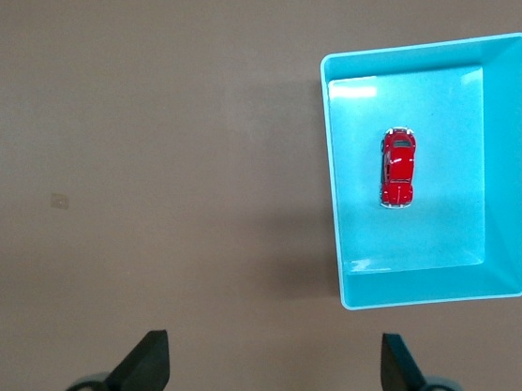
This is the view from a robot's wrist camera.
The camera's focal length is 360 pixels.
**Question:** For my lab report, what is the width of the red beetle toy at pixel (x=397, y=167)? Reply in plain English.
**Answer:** Around 4.4 cm, I'd say.

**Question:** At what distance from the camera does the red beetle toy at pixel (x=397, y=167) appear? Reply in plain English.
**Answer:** Depth: 50.2 cm.

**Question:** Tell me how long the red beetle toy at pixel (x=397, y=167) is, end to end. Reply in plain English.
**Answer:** It's about 11.3 cm long.

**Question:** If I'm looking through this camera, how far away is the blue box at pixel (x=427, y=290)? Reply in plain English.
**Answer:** Its depth is about 49.9 cm.

